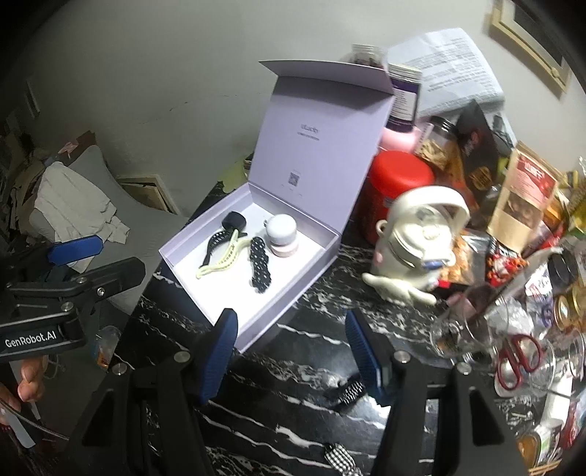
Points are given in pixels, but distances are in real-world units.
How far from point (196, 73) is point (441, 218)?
0.64 metres

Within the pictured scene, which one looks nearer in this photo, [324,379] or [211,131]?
[324,379]

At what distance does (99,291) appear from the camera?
88mm

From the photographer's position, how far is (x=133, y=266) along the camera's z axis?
0.12m

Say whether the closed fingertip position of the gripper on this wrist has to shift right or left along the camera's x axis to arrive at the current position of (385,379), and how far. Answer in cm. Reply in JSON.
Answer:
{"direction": "right", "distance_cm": 3.3}

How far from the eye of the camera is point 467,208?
0.587 ft

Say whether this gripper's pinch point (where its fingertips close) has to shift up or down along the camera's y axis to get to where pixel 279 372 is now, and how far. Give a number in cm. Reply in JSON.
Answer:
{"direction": "down", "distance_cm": 13.3}

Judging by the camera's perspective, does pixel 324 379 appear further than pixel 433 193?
Yes

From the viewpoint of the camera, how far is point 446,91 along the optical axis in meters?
0.25

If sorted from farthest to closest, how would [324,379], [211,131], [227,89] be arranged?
[211,131]
[227,89]
[324,379]

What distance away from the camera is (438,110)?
0.28 m

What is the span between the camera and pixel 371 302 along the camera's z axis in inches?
13.16

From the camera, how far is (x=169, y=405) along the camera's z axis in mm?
51

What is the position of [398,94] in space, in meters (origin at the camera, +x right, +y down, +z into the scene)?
(0.168, -0.248, 0.258)

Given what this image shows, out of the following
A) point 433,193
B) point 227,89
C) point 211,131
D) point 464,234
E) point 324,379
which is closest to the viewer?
point 433,193

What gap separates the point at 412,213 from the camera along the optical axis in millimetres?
225

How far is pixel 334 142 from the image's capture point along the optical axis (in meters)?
0.30

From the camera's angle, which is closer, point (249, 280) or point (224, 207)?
point (249, 280)

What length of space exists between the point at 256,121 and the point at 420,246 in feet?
1.63

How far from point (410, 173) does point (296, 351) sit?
0.995 feet

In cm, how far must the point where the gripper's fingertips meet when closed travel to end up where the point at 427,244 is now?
16.8

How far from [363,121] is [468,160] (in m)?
0.16

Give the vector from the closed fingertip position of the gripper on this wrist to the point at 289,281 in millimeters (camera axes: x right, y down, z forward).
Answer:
(-4, 10, 237)

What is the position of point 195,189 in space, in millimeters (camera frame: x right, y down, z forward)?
(-378, -250, 808)

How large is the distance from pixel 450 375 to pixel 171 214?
3.500ft

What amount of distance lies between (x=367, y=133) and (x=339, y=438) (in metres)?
0.42

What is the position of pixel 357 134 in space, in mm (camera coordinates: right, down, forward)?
(92, -165, 275)
